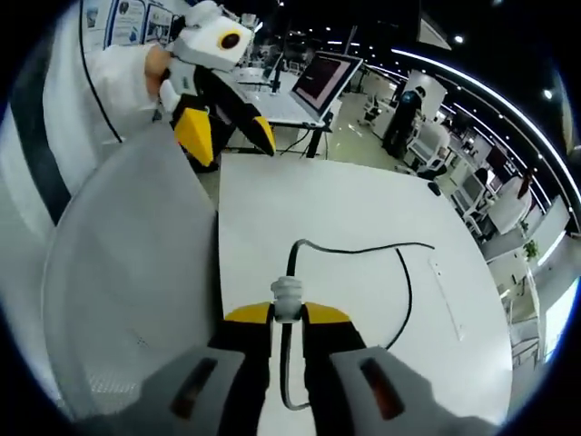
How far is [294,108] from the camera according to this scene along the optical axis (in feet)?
1.852

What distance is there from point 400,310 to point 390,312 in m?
0.034

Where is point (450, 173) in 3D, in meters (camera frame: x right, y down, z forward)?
(4.131, -1.167, 3.544)

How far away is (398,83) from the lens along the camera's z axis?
378.3 cm

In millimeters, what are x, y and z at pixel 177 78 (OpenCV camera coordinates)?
(-107, -134, 121)

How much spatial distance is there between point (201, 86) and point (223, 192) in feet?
1.023

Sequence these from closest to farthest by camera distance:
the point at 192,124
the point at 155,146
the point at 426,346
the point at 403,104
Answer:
the point at 192,124 < the point at 155,146 < the point at 426,346 < the point at 403,104

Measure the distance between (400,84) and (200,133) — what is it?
6200mm

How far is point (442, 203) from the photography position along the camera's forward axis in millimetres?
775

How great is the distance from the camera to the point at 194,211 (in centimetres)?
32.4

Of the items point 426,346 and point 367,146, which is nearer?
point 426,346

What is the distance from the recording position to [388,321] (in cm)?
32.1

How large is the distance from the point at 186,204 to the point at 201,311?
187 millimetres

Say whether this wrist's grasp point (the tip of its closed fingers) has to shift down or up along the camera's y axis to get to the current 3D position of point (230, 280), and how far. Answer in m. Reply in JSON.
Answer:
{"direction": "down", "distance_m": 0.045}

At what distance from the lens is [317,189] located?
543mm

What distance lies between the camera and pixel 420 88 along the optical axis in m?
2.102

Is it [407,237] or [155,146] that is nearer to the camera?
[155,146]

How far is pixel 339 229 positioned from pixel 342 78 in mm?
432

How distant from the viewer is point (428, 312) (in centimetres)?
34.8

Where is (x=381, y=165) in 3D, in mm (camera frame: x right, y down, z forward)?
(1394, -816, 2612)

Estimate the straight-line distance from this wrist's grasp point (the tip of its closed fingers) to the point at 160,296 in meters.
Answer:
0.197

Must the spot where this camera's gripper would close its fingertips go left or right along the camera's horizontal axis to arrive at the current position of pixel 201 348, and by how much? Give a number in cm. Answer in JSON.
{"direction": "left", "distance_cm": 3.8}

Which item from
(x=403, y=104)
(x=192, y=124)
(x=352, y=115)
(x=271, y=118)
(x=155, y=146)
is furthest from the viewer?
(x=352, y=115)

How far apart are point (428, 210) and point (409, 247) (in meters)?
0.332

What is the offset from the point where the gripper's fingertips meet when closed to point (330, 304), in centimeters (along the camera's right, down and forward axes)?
(7.1, 9.7, 20.0)

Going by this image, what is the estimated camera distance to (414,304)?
0.357m

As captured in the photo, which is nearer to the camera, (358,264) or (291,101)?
(358,264)
